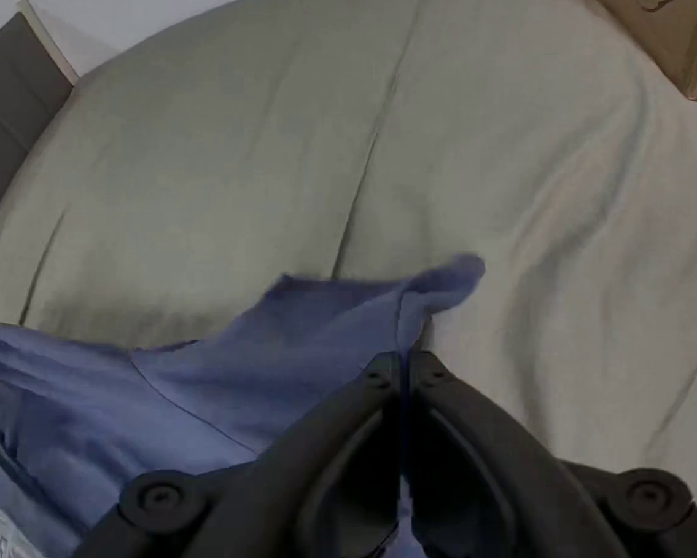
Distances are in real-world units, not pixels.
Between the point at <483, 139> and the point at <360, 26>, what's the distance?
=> Roughly 312 millimetres.
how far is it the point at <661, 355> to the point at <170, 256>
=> Roughly 446 millimetres.
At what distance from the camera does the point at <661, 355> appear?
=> Roughly 181 millimetres.
